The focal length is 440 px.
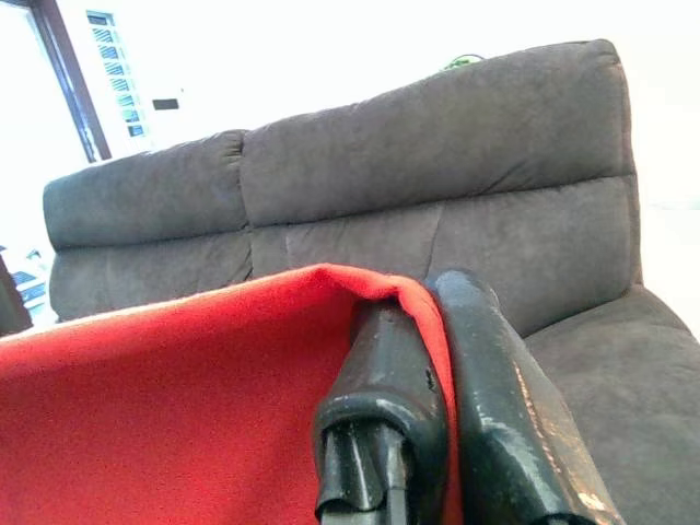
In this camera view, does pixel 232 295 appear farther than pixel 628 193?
No

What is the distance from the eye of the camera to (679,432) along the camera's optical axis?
1.315 ft

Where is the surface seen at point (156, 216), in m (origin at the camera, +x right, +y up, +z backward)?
(-0.429, 0.096, -0.996)

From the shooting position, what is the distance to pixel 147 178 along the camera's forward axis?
993mm

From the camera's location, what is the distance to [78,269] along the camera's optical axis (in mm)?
1126

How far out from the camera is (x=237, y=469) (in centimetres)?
9.9

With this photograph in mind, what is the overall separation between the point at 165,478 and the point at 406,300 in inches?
3.19

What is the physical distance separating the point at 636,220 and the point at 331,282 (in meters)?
0.73

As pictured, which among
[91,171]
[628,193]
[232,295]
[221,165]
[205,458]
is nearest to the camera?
[232,295]

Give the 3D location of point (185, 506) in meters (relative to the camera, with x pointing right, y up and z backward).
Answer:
(-0.038, -0.058, -0.103)

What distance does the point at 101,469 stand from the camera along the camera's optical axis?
0.375 ft

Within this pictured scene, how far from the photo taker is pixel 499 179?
692mm

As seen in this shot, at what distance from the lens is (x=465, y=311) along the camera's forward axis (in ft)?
0.23

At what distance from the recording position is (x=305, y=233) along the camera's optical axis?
867 mm

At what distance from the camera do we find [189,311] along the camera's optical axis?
8.5cm

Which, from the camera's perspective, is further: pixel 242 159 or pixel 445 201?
pixel 242 159

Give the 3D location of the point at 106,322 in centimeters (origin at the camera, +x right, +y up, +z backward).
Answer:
(-5.2, -1.4, -9.5)

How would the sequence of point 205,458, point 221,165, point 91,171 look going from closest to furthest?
point 205,458, point 221,165, point 91,171

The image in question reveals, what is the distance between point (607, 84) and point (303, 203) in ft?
1.75

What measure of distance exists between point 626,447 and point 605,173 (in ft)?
1.36

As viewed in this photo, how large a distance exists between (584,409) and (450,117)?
45.7 centimetres

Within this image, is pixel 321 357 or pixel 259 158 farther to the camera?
pixel 259 158

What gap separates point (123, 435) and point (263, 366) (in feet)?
0.16
